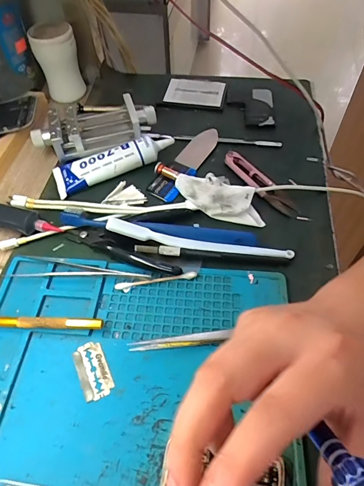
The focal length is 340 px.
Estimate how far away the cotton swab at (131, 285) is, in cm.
29.9
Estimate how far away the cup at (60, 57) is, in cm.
45.5
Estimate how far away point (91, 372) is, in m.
0.256
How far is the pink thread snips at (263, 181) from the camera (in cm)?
36.0
